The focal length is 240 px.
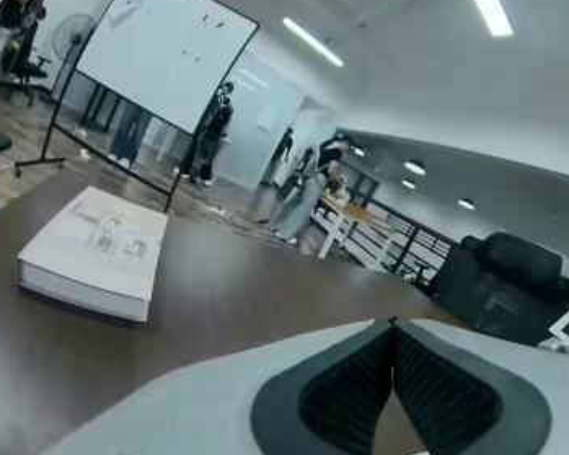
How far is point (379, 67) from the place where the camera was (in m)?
4.11

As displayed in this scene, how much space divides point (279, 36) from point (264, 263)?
200.64 inches

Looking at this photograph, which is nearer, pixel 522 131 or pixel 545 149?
pixel 545 149

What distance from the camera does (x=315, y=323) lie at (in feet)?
1.56

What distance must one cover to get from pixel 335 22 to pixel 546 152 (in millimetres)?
4008

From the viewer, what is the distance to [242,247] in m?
0.67

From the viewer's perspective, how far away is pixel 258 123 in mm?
4725

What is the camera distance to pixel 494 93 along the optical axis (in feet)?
6.77

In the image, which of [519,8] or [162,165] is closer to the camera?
[519,8]

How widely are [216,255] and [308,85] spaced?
193.68 inches

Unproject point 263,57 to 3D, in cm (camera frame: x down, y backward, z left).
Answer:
(-315.5, -426.3, 61.2)

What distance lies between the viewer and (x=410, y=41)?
9.714ft

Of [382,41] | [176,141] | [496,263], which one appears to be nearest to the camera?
[496,263]

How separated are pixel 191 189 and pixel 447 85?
403.8cm

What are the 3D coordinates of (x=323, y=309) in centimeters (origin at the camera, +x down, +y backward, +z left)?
(18.0, -53.8, -7.8)

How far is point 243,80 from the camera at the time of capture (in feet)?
14.39

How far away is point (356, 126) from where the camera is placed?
15.371 ft
